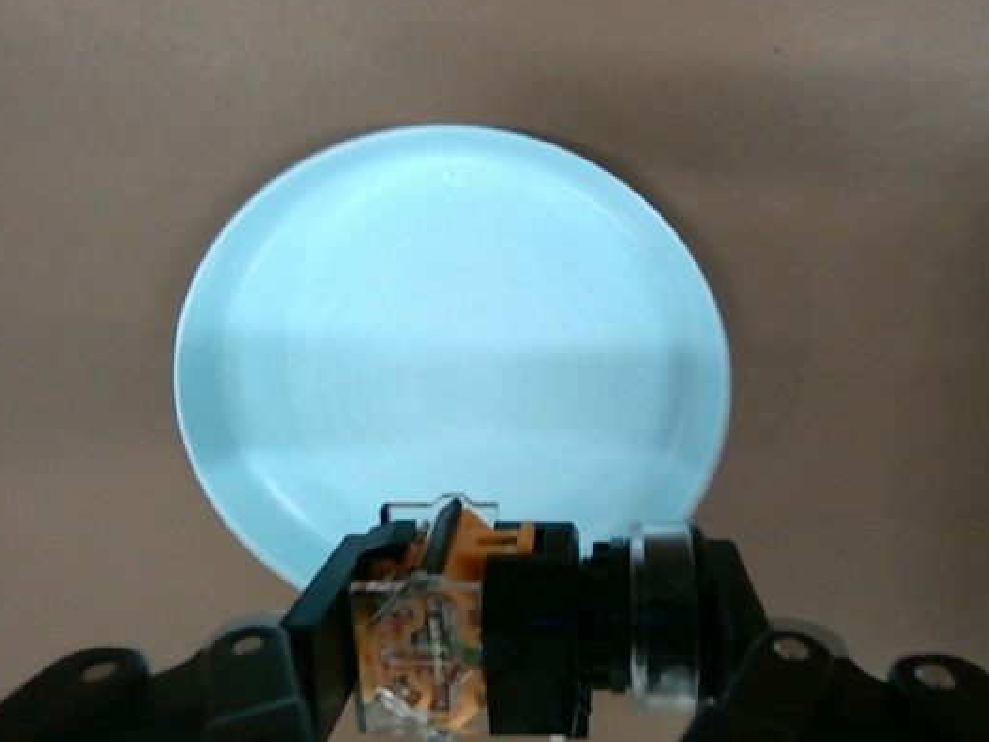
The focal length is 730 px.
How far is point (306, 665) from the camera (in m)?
0.12
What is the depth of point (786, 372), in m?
0.27
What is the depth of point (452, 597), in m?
0.13
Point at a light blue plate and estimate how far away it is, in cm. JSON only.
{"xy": [446, 308], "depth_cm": 25.0}
